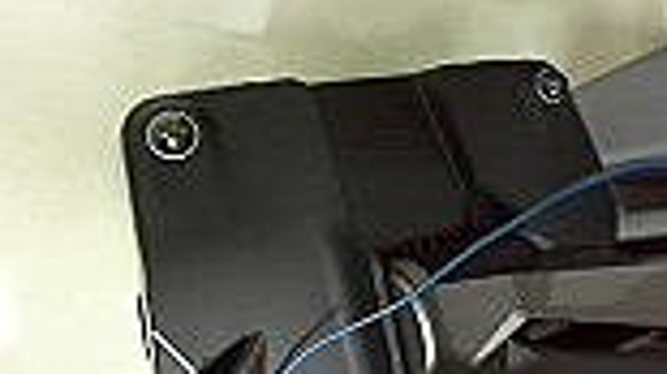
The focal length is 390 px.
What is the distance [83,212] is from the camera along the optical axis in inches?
24.70

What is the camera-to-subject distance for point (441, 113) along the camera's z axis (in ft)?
1.815

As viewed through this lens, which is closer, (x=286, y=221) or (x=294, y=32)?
(x=286, y=221)

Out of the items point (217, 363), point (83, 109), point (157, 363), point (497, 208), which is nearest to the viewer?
point (217, 363)

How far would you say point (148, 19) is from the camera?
0.711 meters

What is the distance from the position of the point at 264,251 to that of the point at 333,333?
0.366ft

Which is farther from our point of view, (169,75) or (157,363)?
(169,75)

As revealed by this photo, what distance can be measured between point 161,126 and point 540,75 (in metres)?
0.533

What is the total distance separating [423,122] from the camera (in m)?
0.563

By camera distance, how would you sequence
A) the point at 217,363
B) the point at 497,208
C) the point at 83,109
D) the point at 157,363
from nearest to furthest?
1. the point at 217,363
2. the point at 157,363
3. the point at 497,208
4. the point at 83,109

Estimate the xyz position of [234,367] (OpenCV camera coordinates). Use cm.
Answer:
(-2.7, 5.0, 10.7)

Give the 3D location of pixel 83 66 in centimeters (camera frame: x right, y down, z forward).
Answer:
(-43.4, -21.0, 66.4)

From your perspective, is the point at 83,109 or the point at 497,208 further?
the point at 83,109

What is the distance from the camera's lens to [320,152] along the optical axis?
18.19 inches

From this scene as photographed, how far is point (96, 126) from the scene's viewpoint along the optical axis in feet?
2.146

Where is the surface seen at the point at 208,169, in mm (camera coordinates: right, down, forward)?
(-137, -19, 425)

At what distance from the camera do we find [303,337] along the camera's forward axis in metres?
0.400

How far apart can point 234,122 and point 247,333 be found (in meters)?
0.231

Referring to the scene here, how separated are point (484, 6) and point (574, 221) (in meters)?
0.658

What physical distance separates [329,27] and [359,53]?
84 mm

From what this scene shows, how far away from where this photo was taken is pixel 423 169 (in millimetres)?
532

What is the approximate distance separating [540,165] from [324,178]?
31.8 cm

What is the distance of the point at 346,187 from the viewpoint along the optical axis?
0.493 metres
